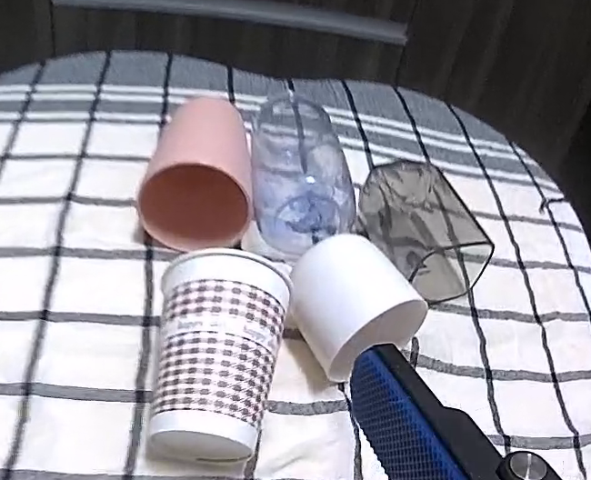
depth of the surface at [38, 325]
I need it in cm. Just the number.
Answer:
29.8
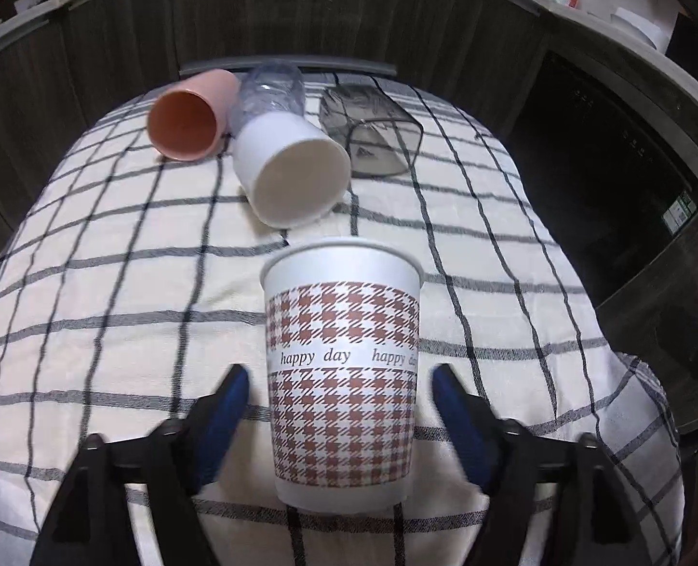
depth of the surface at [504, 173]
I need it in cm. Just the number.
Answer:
29.4
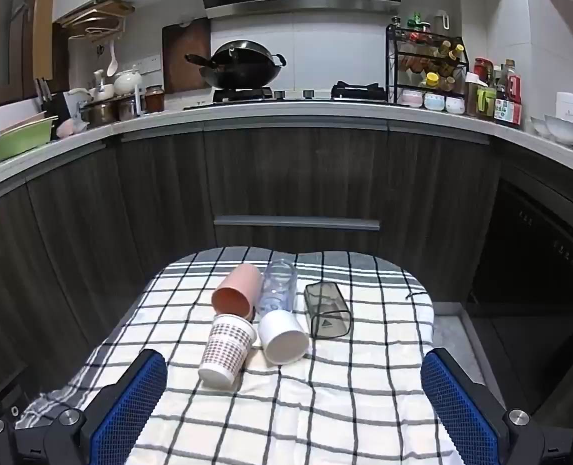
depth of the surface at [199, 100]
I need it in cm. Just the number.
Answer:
146.1
